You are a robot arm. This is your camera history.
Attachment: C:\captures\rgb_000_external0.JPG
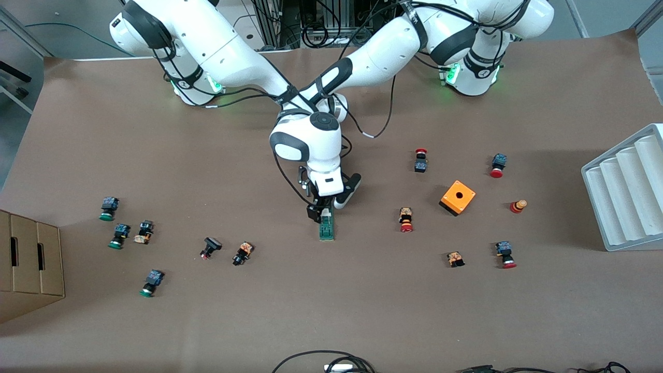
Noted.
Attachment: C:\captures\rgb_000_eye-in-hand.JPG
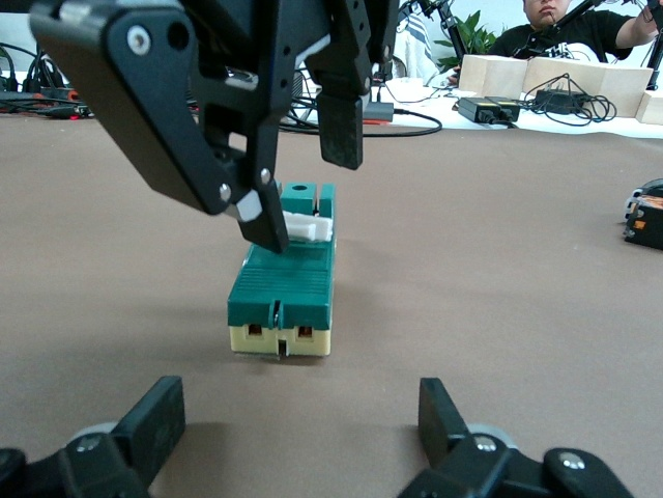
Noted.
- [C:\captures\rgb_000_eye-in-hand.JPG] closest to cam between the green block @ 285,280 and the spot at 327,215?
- The green block @ 285,280.
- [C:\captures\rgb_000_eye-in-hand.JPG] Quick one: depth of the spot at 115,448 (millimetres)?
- Approx. 103 mm.
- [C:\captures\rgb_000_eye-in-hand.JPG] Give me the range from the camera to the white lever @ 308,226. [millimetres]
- Approx. 191 mm.
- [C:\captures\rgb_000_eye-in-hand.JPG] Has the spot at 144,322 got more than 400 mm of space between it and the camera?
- No.
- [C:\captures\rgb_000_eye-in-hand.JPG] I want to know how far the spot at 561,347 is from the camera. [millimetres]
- Approx. 189 mm.
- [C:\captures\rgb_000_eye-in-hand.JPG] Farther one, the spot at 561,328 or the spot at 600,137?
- The spot at 600,137.
